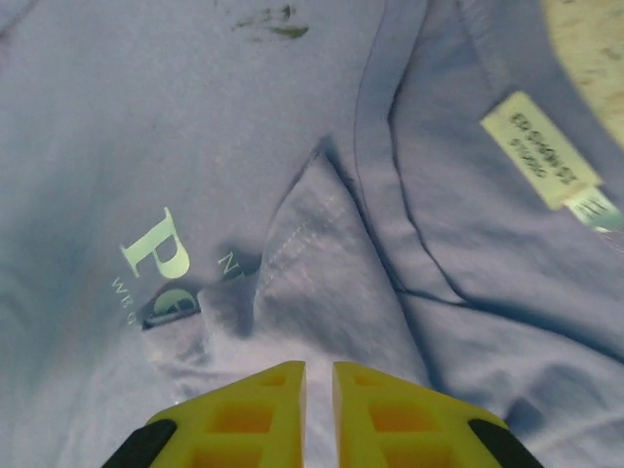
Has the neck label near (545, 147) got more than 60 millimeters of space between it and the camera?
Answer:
yes
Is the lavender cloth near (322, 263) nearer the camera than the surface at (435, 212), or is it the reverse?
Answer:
the surface at (435, 212)
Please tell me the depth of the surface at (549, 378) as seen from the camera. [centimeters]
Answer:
approximately 14.1 centimeters
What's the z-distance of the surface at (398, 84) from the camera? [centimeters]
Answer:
approximately 14.5 centimeters
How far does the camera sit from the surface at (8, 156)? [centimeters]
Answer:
approximately 25.3 centimeters
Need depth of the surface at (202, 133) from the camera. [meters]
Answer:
approximately 0.185 meters
